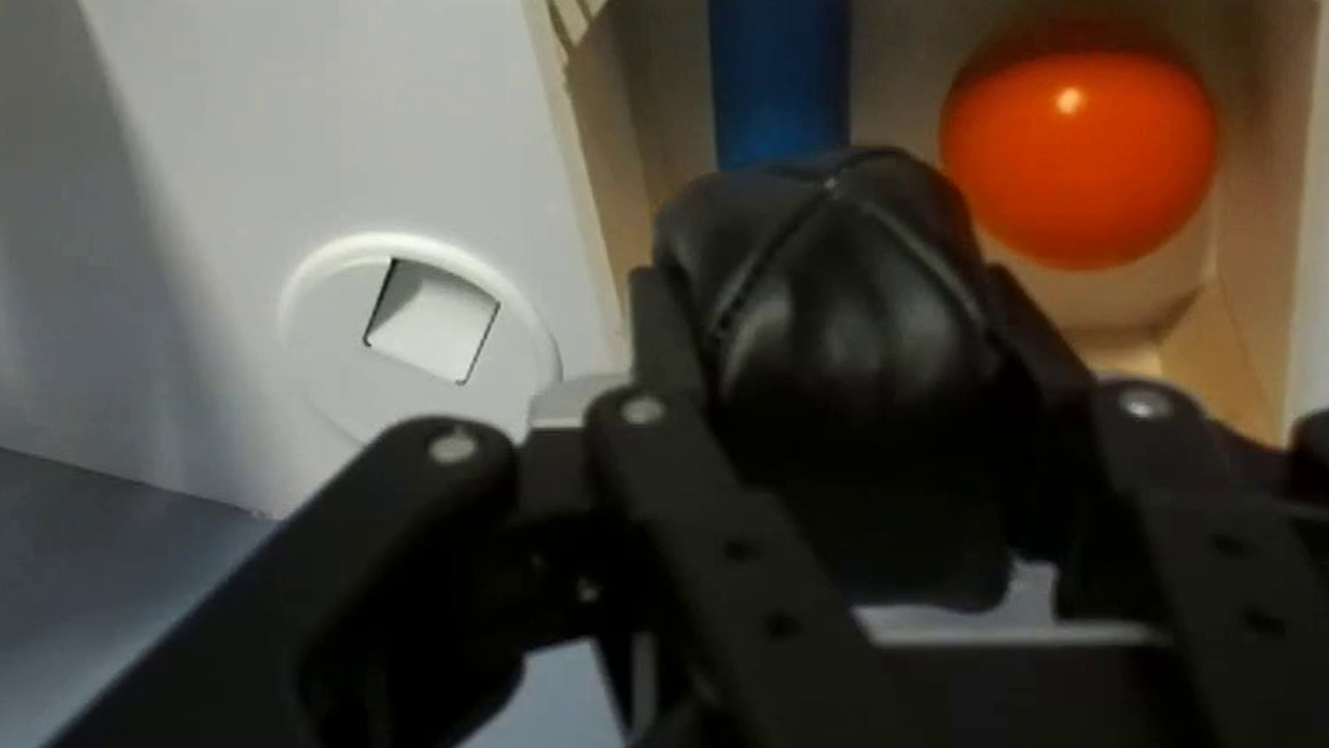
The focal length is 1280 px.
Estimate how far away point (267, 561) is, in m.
0.102
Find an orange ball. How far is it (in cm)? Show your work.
Position in the image: (1081, 127)
Edge pixels: (1079, 49), (1079, 268)
Span in the image = 268 - 49 = 219 px
Actual span ≈ 4.2 cm
Depth = focal length · actual span / span in the image = 1280 · 4.2 / 219 = 24.5 cm
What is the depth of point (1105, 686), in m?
0.091
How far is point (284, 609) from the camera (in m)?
0.096
